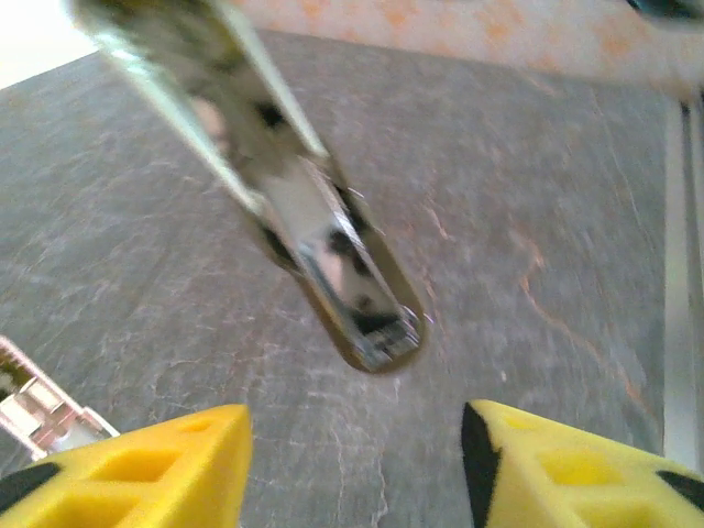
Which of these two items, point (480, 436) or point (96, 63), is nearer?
point (480, 436)

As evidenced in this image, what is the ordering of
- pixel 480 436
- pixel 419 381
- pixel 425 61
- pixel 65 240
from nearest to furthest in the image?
1. pixel 480 436
2. pixel 419 381
3. pixel 65 240
4. pixel 425 61

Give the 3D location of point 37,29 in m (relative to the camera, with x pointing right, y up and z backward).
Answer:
(-0.386, 0.295, -0.537)

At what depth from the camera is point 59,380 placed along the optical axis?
0.23 metres

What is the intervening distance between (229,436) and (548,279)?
24.8 centimetres

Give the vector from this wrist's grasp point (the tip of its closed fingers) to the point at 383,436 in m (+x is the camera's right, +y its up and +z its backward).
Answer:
(0.016, -0.048, -0.114)

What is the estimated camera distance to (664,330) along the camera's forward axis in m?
0.25

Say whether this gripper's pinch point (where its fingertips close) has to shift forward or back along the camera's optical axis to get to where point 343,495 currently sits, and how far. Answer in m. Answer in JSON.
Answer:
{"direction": "forward", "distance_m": 0.096}

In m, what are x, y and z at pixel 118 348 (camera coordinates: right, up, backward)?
(-0.131, -0.048, -0.247)

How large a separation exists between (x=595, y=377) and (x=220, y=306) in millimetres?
216

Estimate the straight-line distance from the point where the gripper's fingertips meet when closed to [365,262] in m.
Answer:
0.04

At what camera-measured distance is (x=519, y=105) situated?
453mm

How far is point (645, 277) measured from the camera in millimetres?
276

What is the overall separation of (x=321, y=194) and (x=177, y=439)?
5.7 cm

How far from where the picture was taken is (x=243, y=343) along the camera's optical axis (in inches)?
9.74

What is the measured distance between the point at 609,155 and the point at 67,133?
20.44 inches

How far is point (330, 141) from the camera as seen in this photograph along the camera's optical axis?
0.41 meters

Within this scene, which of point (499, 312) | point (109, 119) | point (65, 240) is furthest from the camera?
point (109, 119)

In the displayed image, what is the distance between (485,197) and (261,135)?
28.1cm

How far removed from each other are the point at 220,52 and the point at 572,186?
0.34m

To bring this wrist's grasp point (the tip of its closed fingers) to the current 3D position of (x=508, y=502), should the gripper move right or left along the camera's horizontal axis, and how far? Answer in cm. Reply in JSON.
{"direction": "right", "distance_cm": 2.3}

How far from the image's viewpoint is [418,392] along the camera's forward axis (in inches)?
8.82

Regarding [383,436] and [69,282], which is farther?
[69,282]

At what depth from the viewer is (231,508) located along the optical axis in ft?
0.27

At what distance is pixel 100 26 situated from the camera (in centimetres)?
7.1

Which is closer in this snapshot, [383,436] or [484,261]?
[383,436]

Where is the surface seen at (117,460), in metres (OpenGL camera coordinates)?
(-0.038, -0.032, -0.070)
